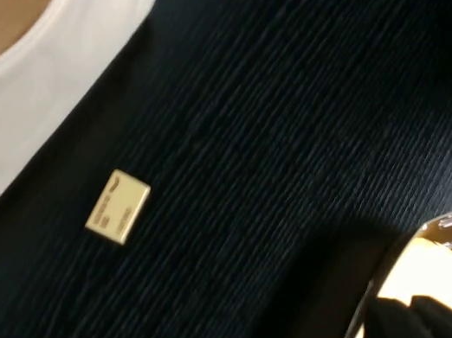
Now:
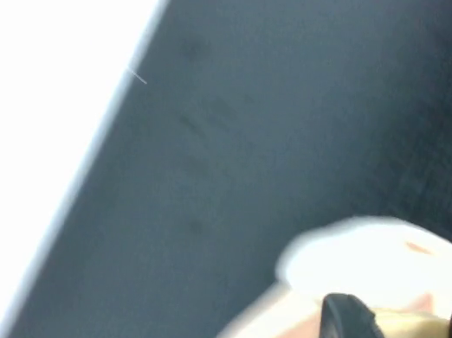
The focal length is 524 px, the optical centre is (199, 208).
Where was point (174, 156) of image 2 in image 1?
out of view
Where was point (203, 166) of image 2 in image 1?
out of view
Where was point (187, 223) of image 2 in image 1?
out of view
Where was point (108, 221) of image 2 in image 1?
out of view
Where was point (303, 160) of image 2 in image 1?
out of view
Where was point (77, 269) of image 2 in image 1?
out of view
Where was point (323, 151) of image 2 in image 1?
out of view
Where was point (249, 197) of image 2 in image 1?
out of view
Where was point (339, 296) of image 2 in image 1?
on the gripper
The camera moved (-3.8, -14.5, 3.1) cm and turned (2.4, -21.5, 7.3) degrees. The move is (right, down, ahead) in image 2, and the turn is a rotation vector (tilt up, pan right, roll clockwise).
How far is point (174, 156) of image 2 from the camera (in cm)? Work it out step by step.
Match in image 1: out of view, so can't triangulate
Depth by eye ≈ 29.9 cm
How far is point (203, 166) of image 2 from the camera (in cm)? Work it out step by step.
Match in image 1: out of view, so can't triangulate
Depth by eye ≈ 29.4 cm
